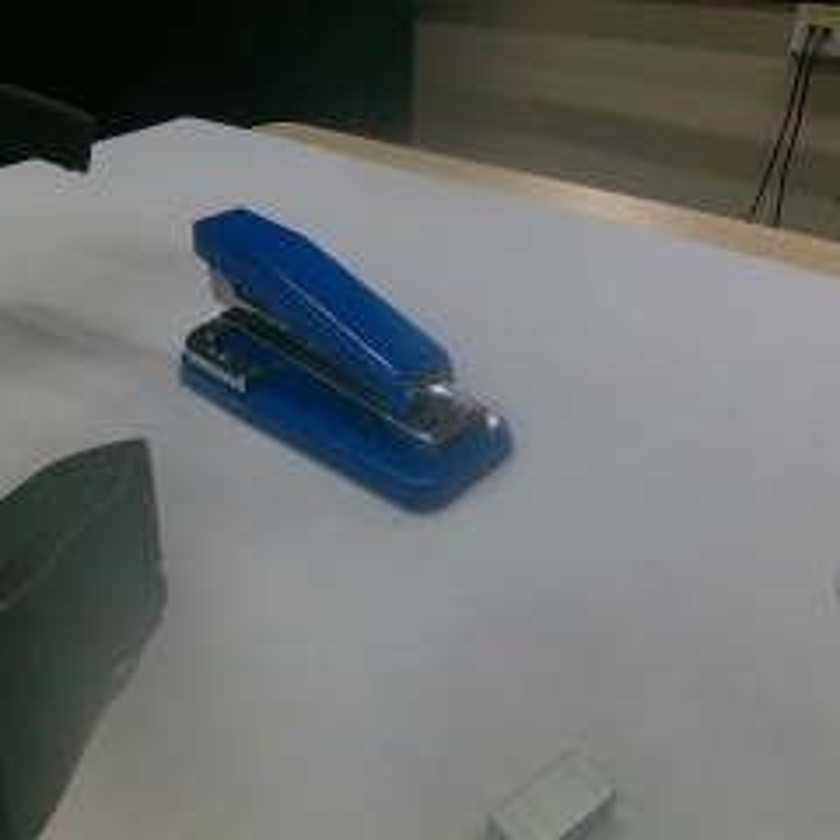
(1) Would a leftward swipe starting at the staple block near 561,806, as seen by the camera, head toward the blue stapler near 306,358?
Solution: Yes
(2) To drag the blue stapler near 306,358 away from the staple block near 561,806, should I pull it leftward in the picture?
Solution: Yes
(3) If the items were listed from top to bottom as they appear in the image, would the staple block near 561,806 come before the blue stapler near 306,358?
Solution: No
